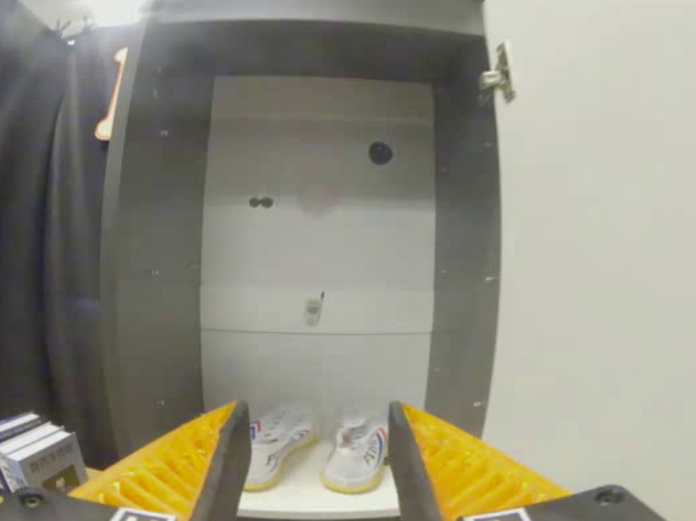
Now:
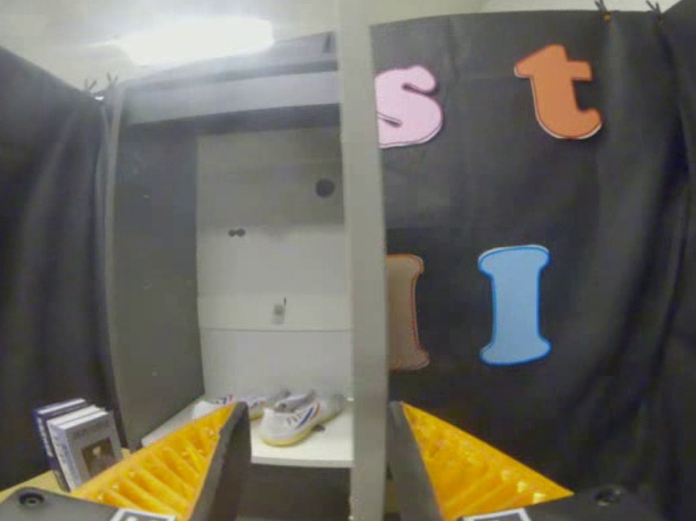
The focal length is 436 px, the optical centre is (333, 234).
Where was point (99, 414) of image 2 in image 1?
[58, 435]
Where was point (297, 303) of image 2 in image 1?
[339, 299]
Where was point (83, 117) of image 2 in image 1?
[50, 61]
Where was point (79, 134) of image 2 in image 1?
[44, 70]
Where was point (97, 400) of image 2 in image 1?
[54, 416]
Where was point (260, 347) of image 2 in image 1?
[283, 355]
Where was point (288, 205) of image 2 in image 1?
[331, 171]
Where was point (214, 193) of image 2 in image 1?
[233, 148]
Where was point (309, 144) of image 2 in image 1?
[363, 96]
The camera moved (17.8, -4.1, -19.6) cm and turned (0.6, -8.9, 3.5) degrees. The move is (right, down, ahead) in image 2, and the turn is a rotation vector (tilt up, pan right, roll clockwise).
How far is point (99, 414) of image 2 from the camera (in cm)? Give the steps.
In image 1: (58, 435)
Lens distortion: too large to triangulate
Depth by eye ≈ 77.1 cm
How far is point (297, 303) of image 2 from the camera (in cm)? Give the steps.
In image 1: (339, 299)
Lens distortion: too large to triangulate
Depth by eye ≈ 81.5 cm
